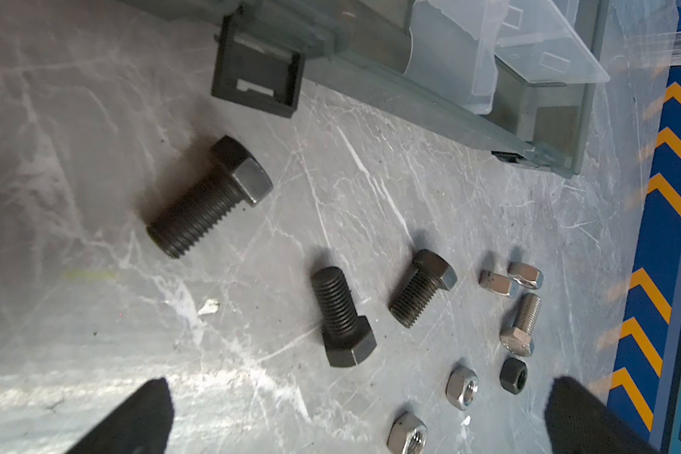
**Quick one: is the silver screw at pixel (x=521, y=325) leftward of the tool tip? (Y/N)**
N

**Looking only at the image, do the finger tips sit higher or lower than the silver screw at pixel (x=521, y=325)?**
lower

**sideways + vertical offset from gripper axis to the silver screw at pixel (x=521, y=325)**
right by 0.140 m, down by 0.166 m

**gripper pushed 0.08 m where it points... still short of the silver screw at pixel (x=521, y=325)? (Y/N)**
Y

